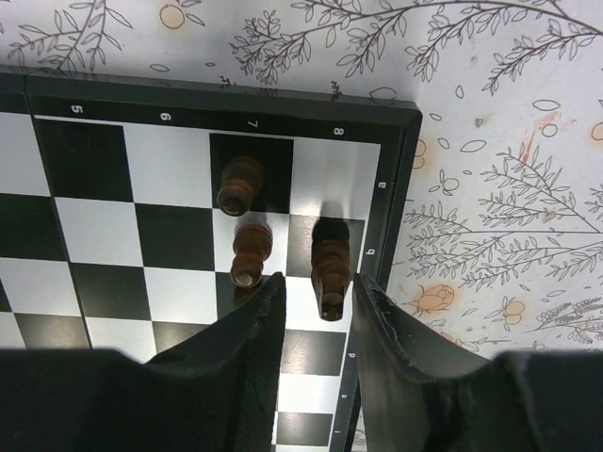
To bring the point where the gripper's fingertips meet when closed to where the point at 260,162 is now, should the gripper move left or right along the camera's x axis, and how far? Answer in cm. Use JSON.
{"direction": "left", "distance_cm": 2.2}

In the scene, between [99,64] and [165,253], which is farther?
[165,253]

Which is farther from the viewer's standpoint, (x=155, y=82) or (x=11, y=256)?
(x=11, y=256)

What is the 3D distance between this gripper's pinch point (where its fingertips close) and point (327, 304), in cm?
1.0

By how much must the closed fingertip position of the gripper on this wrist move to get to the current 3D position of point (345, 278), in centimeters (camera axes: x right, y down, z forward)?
(1.0, 0.0, 0.8)

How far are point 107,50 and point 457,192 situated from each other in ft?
0.499

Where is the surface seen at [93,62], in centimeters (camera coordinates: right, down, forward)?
(-7.8, -6.2, 15.7)

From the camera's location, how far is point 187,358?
7.4cm

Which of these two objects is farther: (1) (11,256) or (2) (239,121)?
(1) (11,256)

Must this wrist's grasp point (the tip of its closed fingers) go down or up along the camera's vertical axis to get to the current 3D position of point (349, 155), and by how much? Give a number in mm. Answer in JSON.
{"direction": "up", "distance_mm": 47}

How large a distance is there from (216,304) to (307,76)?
0.357 feet

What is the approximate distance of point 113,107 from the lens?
14.9 centimetres

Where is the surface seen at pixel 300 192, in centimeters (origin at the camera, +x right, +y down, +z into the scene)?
(0.0, -1.3, 16.3)

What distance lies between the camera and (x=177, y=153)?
157mm

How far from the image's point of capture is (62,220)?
0.172 meters

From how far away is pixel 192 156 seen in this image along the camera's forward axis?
15.7cm

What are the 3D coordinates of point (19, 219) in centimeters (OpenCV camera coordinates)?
(-11.6, -0.2, 17.3)

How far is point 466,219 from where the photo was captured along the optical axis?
185 mm

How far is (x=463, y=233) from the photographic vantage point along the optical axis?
0.618ft

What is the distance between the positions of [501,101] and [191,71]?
0.400 ft

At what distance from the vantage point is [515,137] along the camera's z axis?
165 millimetres

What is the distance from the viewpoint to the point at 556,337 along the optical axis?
220 mm

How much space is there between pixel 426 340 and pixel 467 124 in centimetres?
11.2

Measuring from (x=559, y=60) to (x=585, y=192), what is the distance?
0.062 m

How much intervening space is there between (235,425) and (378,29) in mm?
139
